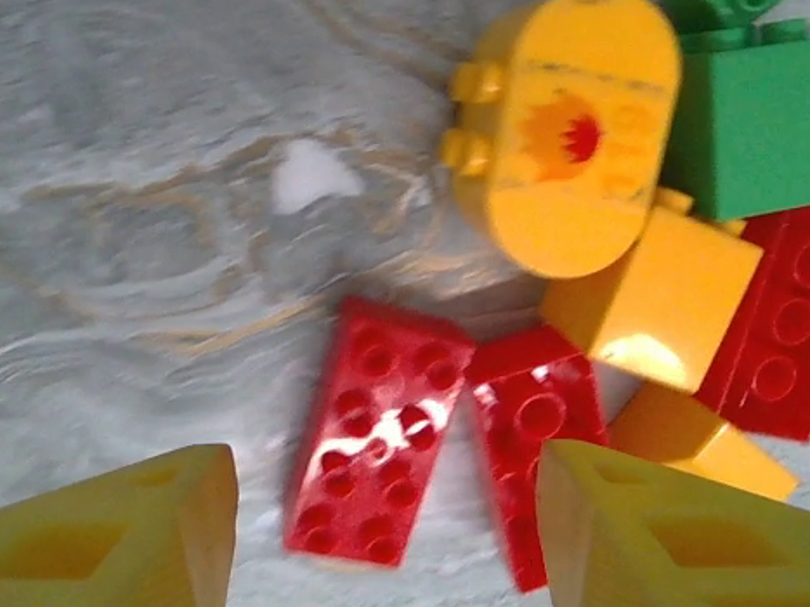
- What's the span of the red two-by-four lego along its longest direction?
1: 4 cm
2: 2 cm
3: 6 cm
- 3
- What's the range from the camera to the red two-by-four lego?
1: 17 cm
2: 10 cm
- 1
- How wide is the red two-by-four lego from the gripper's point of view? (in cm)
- 3 cm
